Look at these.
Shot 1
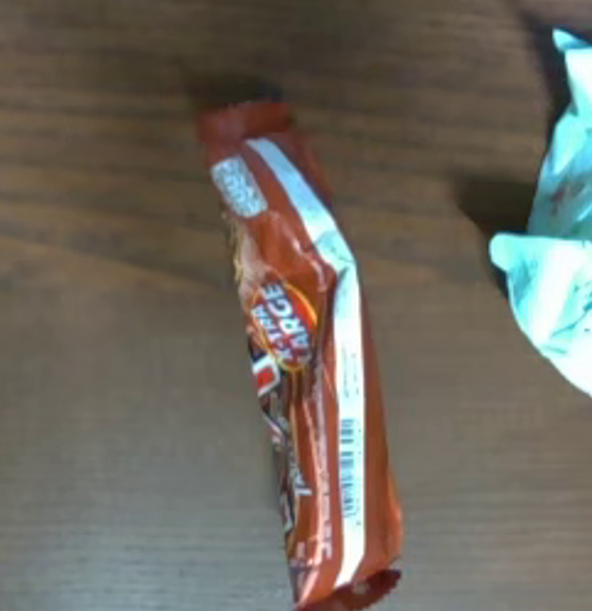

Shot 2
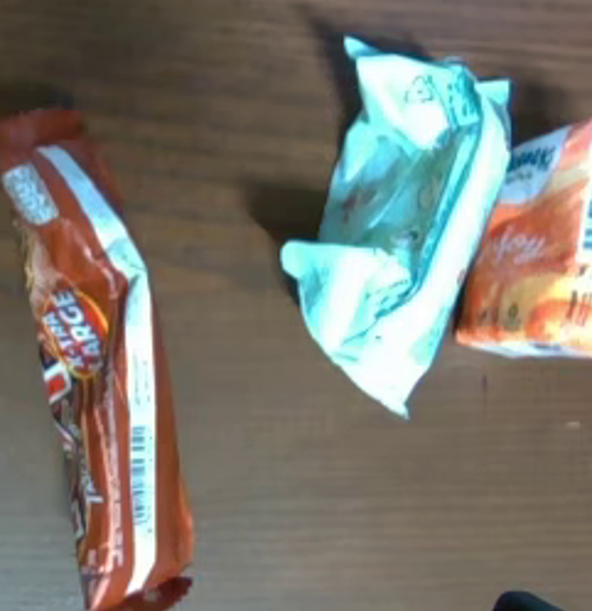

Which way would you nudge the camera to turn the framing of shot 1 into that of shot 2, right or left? Right
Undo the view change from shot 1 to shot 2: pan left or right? Left
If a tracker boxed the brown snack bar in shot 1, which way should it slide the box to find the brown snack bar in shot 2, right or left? Left
